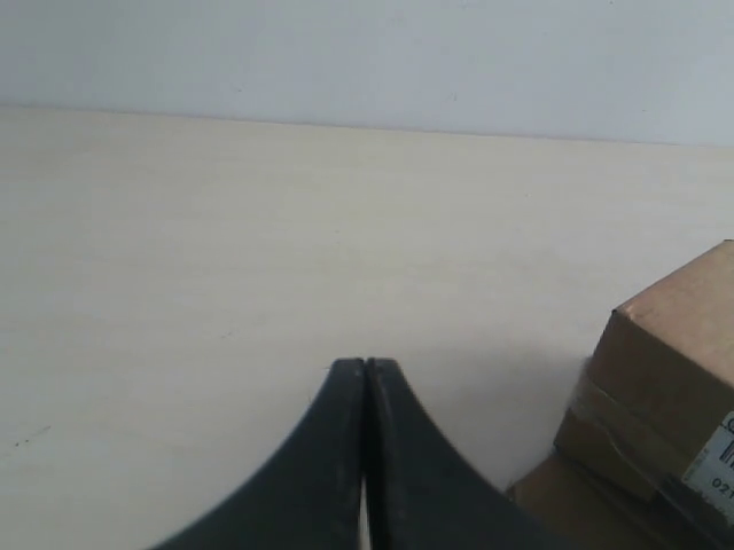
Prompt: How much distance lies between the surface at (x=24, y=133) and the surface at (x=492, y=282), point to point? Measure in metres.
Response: about 0.465 metres

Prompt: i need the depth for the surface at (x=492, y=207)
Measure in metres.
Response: about 0.539 metres

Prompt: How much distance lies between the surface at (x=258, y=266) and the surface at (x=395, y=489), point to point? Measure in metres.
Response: about 0.362 metres

